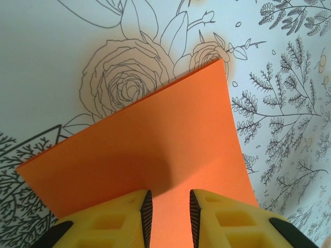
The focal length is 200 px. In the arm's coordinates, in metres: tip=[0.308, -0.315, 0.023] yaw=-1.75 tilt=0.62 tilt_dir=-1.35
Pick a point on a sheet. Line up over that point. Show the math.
Sheet: pixel (155, 139)
Going straight down, the gripper lands at: (166, 193)
Gap right in the picture ~ -0.005 m
Gap up in the picture ~ 0.029 m
Picture right, in the arm's axes = (cos(yaw), sin(yaw)) = (cos(-1.75), sin(-1.75)) = (-0.178, -0.984)
Picture up, in the arm's axes = (-sin(yaw), cos(yaw)) = (0.984, -0.178)
Move = gap right * picture right + gap up * picture up = -0.005 * (-0.178, -0.984) + 0.029 * (0.984, -0.178) = (0.029, 0.000) m
Target = tip + move = (0.308, -0.315) + (0.029, 0.000) = (0.337, -0.315) m
Distance to move = sqrt(0.029**2 + 0.000**2) = 0.029 m
Lined up to begin with (within 0.02 m)? 0.029 >= 0.02, so no
